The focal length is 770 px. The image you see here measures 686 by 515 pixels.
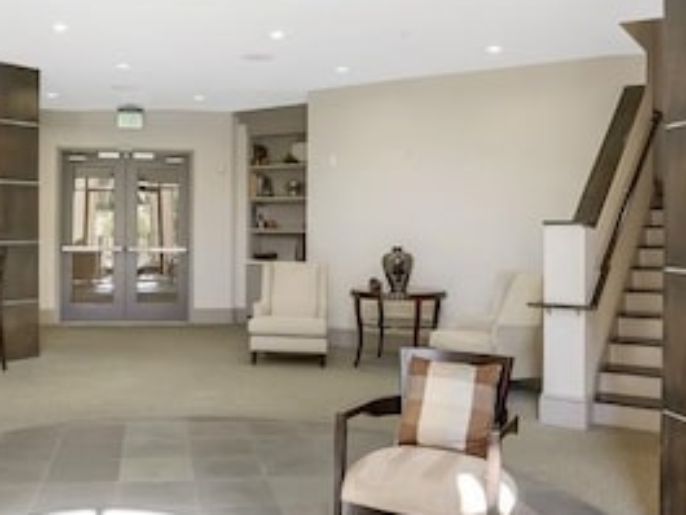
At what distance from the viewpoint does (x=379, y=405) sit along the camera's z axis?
3420mm

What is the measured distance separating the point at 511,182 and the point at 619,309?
6.70 feet

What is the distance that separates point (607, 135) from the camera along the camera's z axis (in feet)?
22.5

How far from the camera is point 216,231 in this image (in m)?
10.5

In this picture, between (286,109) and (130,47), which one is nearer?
(130,47)

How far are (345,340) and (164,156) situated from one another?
3.81 metres

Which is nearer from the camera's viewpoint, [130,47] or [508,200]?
[130,47]

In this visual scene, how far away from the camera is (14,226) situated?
7360 mm

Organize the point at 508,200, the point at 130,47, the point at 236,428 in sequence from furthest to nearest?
the point at 508,200 > the point at 130,47 > the point at 236,428

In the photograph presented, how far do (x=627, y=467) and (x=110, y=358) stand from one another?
4.99 m

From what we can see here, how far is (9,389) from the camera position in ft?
20.0

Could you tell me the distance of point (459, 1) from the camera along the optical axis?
5.50 metres

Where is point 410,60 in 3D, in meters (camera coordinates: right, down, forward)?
(0.61, -1.91, 7.49)

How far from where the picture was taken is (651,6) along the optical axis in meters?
5.72

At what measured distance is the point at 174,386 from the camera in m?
6.43

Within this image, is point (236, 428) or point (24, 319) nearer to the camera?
point (236, 428)

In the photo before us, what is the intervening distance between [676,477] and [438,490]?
1.13m

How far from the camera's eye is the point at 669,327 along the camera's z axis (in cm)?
347

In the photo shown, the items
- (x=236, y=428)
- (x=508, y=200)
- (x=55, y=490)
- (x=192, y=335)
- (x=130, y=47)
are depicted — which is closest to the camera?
(x=55, y=490)

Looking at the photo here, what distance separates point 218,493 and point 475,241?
478 cm

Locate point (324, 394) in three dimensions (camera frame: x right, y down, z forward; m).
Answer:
(-0.18, 1.10, 6.33)

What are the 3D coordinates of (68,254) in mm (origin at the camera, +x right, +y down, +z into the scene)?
(-3764, -41, 10154)

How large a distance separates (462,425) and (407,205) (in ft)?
16.8
